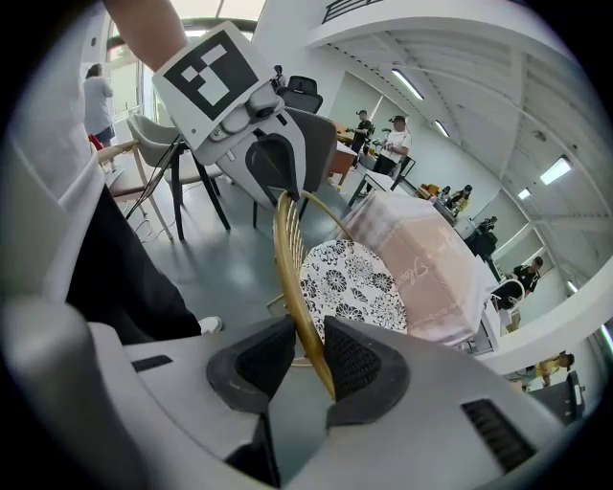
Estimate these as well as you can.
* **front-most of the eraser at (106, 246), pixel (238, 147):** Not in this picture
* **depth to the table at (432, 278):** 36.1 cm
